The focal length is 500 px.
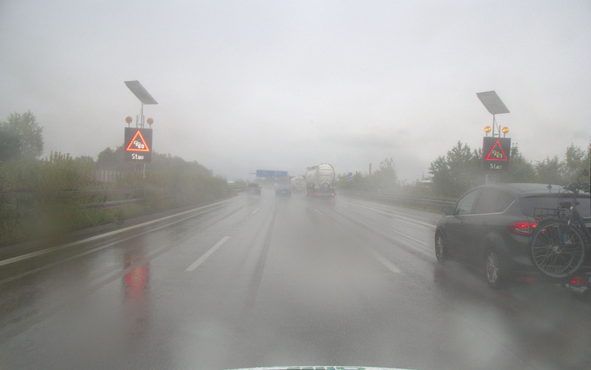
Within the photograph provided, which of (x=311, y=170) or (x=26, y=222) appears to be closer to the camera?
(x=26, y=222)

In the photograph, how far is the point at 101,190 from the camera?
66.7 ft

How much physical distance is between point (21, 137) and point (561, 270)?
60821 millimetres

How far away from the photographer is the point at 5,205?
39.0 ft

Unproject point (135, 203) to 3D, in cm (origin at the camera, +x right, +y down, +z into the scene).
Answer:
(-720, 90, 2179)

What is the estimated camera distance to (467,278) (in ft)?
26.0

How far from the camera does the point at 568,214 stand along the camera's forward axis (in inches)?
228

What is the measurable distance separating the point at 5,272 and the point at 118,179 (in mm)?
11555

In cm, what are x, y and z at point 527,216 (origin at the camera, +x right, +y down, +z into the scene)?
(292, 42, 641)

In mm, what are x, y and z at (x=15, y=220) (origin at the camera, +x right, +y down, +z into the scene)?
(-6462, 826, 11286)

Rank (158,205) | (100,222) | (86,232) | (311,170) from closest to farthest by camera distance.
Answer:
(86,232) < (100,222) < (158,205) < (311,170)

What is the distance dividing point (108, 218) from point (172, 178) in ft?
46.3

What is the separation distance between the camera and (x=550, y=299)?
604 centimetres

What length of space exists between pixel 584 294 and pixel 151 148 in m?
23.6

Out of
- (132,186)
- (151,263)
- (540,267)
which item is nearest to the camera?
(540,267)

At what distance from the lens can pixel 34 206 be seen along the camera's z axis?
13.6 m

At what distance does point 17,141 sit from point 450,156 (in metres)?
46.1

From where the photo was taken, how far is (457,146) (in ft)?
150

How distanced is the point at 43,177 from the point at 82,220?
2149mm

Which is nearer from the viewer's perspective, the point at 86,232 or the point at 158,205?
the point at 86,232

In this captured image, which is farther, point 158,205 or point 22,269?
point 158,205

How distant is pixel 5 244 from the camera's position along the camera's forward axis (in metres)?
11.3

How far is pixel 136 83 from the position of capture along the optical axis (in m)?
26.4
